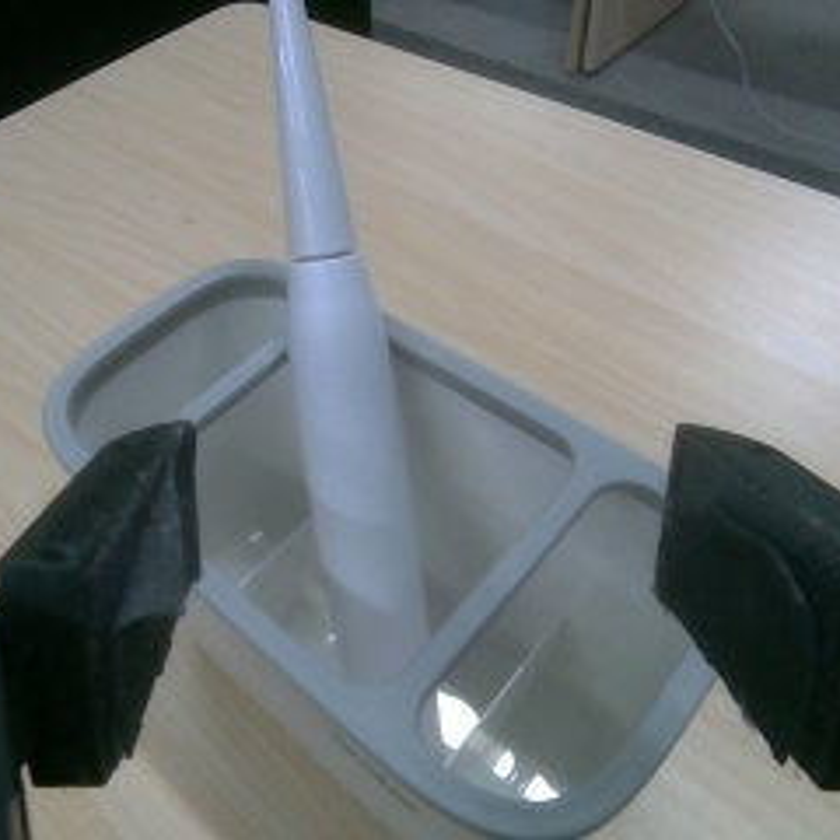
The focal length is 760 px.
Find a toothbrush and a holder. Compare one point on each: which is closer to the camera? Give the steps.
Toothbrush: pixel (344, 400), depth ≈ 16.8 cm
Holder: pixel (127, 362), depth ≈ 19.0 cm
Comparison: 16.8 < 19.0
Answer: toothbrush
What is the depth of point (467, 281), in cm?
35.2
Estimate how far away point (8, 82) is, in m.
0.576
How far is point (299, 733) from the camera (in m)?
0.214
